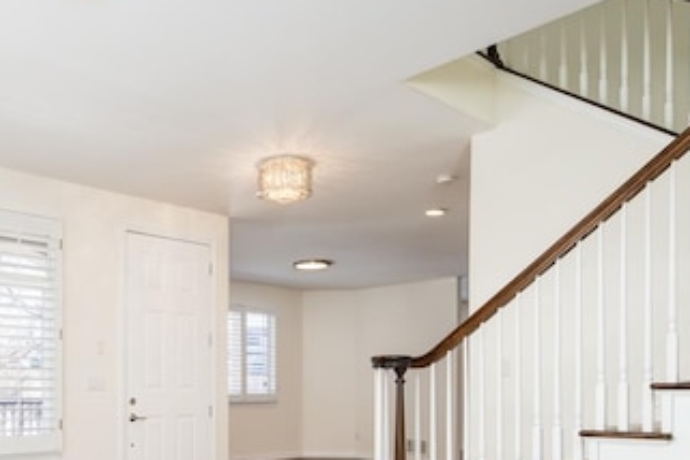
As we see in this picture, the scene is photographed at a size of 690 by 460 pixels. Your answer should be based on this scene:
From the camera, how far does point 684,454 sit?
3021 mm

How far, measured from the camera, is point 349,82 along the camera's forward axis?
400 centimetres

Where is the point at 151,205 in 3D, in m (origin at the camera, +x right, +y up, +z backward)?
(-1.65, 0.21, -6.36)

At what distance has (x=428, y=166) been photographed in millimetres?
5542

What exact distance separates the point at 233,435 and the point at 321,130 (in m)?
6.77

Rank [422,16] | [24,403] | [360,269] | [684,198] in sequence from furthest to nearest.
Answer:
1. [360,269]
2. [24,403]
3. [684,198]
4. [422,16]

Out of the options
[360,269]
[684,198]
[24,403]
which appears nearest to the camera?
[684,198]

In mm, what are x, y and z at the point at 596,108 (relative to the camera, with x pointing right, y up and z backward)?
(1277, 624, -4305)

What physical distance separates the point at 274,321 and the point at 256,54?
26.2 ft

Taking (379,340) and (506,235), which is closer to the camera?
(506,235)

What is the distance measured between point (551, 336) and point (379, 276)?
6.45 m

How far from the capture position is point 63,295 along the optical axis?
5.56 metres

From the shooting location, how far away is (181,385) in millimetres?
6437

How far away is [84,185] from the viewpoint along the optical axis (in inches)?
229

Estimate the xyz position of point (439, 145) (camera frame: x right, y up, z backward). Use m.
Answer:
(0.57, 0.53, -5.05)

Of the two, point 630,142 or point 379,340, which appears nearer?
point 630,142

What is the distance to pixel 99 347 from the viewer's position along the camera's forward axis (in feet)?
19.0

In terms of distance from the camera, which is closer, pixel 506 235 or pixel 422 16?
pixel 422 16

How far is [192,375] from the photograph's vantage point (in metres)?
6.55

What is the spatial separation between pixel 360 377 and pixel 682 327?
770 centimetres

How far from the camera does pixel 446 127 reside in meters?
4.73

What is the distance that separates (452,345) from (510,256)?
3.14ft

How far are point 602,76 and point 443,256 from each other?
510cm
